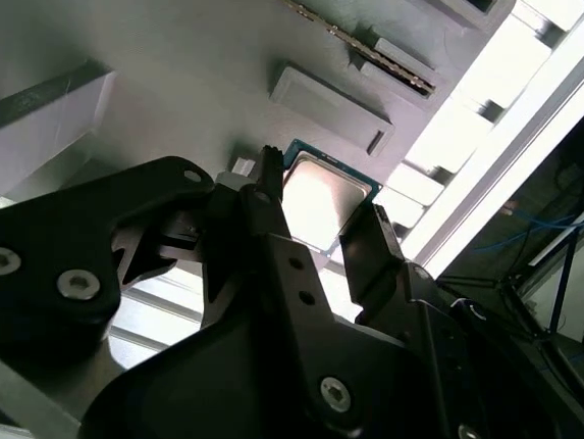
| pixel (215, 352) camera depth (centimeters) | 6.9 |
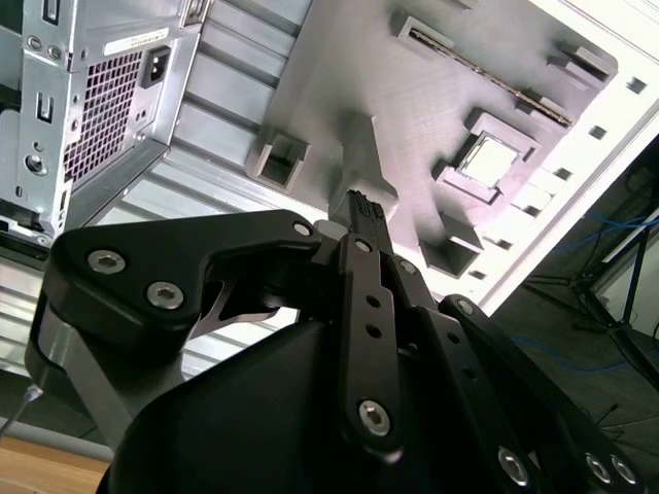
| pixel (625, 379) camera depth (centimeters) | 171.6 |
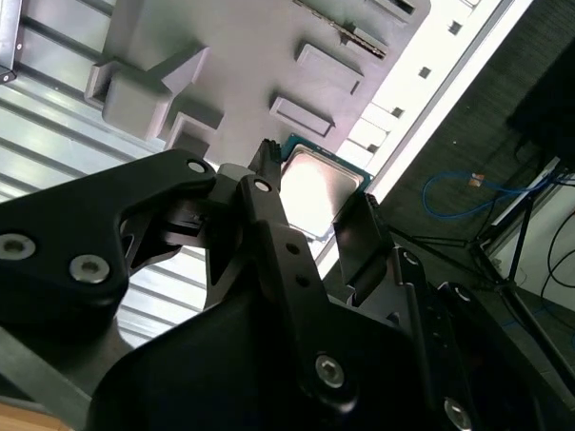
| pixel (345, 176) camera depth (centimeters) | 14.5 |
